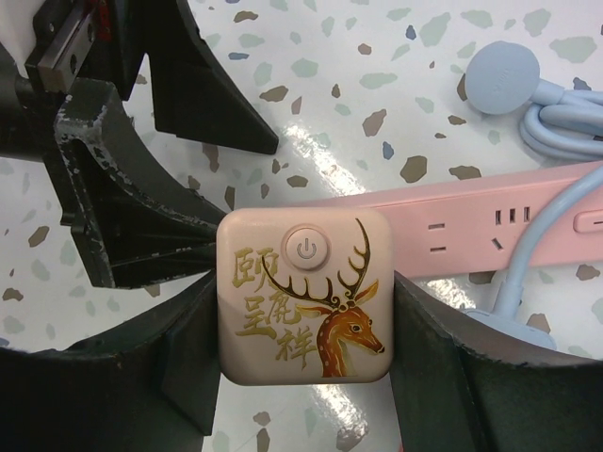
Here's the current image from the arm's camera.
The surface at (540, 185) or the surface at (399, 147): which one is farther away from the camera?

The surface at (399, 147)

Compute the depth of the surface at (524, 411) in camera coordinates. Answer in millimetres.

54 mm

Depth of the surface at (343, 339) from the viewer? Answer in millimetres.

113 mm

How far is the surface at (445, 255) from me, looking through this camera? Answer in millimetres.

181 mm

